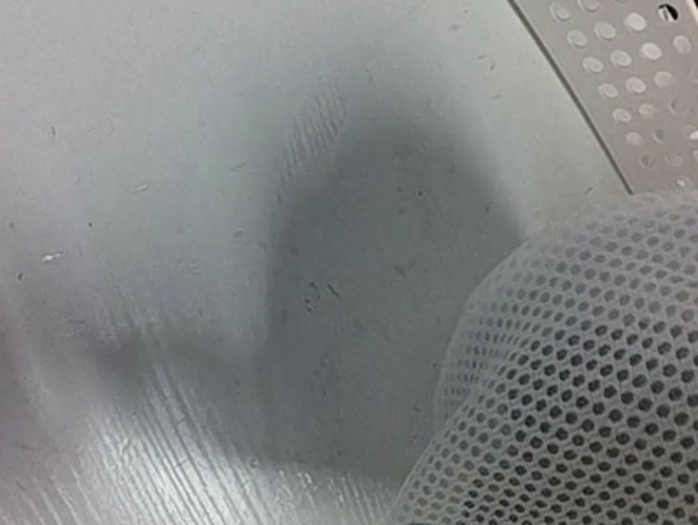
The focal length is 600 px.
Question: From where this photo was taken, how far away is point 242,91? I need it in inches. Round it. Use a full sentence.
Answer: The distance from the camera to point 242,91 is 7 inches.

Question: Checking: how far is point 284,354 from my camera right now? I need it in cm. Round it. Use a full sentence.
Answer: The range from the camera to point 284,354 is 19 centimetres.

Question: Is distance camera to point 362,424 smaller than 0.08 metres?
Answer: No.

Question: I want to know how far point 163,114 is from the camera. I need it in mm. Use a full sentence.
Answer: Relative to the camera, point 163,114 sits at a depth of 169 millimetres.

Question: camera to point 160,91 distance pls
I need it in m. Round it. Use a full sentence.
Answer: The distance from the camera to point 160,91 is 0.17 metres.

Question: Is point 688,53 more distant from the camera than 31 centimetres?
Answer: No.

